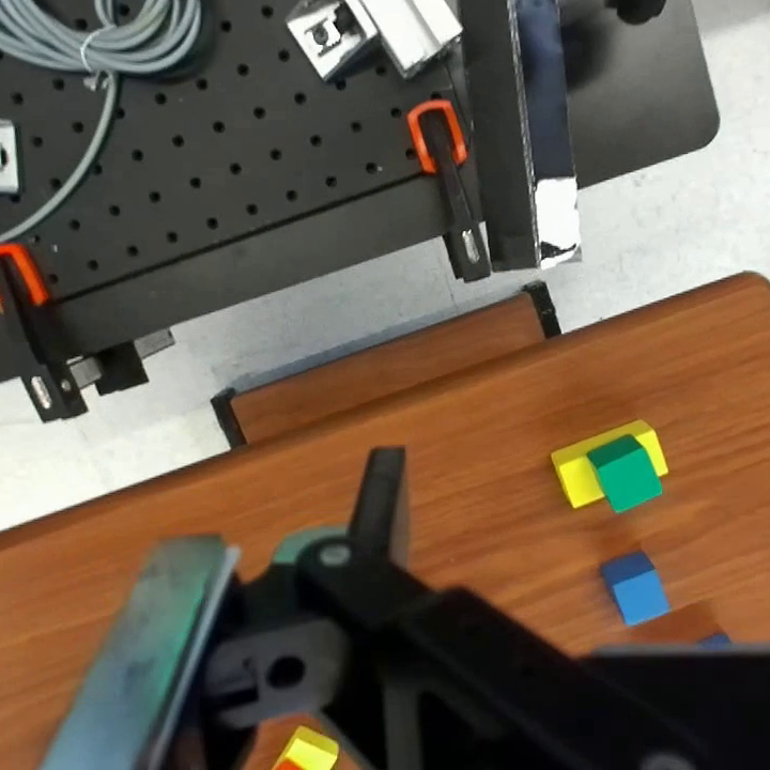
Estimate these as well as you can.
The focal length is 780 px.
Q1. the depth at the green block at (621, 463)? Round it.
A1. It's about 43 centimeters away.

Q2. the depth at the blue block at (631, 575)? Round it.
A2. It's about 48 centimeters away.

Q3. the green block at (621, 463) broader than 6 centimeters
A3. No.

